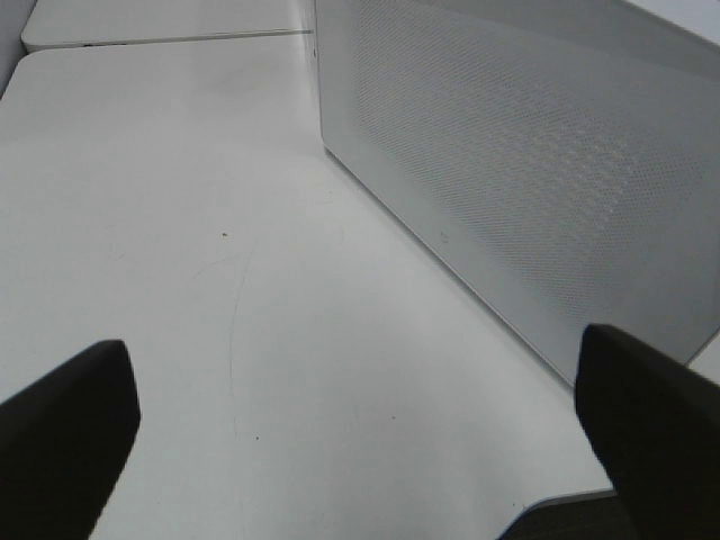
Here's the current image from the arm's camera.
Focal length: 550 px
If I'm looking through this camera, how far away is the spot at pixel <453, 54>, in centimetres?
The camera is separated from the spot at pixel <453, 54> by 32.9 cm.
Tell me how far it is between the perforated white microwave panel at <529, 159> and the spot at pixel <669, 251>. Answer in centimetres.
In the real scene, the perforated white microwave panel at <529, 159> and the spot at pixel <669, 251> are separated by 8.8 cm, point to point.
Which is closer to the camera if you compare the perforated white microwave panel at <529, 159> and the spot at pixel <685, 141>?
Comparing the perforated white microwave panel at <529, 159> with the spot at pixel <685, 141>, the nearer to the camera is the spot at pixel <685, 141>.
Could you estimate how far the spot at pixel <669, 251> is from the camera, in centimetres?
The range from the camera to the spot at pixel <669, 251> is 26.3 cm.
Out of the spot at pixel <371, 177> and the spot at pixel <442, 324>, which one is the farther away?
Of the spot at pixel <371, 177> and the spot at pixel <442, 324>, the one with the larger depth is the spot at pixel <371, 177>.
